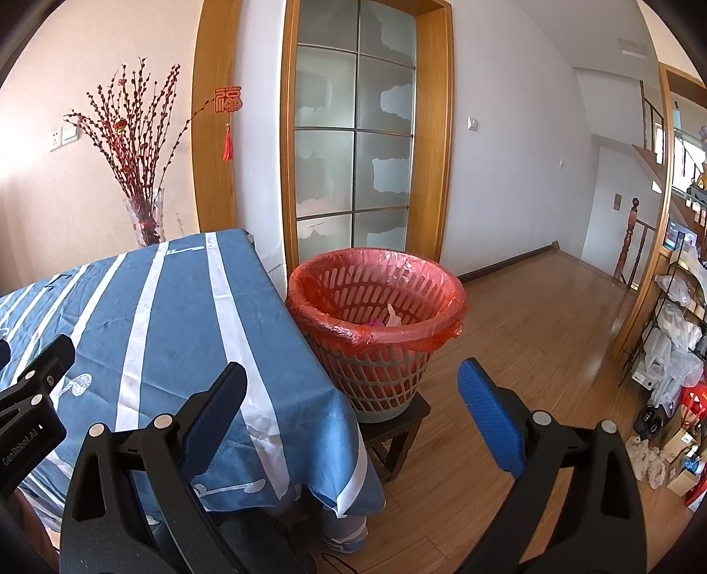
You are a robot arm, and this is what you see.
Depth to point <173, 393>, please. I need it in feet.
0.7 feet
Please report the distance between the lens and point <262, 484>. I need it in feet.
0.8 feet
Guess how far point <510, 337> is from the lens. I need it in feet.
4.8 feet
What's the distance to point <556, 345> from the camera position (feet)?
4.5 feet
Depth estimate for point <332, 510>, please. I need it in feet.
1.1 feet
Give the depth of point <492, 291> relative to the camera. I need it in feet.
6.4 feet
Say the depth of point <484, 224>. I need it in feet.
6.2 feet
